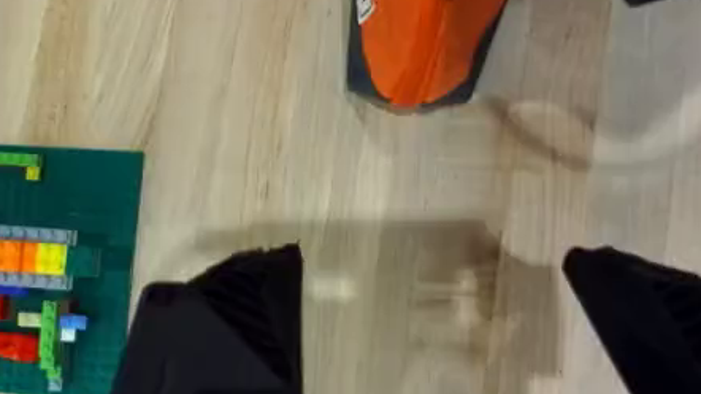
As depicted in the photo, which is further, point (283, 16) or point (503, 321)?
point (283, 16)

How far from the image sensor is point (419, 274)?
0.353 m

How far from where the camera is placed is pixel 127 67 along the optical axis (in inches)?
14.87

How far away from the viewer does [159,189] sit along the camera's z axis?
36.6cm

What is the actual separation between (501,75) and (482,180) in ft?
0.217

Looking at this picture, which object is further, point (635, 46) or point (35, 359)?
point (635, 46)

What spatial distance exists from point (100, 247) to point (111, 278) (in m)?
0.022

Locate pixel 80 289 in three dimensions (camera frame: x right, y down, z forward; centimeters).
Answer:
(-17.4, 5.9, 35.6)

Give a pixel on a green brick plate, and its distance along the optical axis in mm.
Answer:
(105, 307), 355 mm

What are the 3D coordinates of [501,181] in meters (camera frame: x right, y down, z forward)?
(0.091, -0.009, 0.358)

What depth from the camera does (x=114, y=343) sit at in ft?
1.153

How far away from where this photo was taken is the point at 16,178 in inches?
14.45

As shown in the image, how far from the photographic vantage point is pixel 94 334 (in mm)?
352

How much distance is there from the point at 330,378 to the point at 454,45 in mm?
203

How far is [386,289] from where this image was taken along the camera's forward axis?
35.2cm

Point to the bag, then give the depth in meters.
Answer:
(427, 5), 0.277 meters

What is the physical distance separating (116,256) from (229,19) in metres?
0.171

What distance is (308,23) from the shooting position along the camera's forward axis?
376 mm
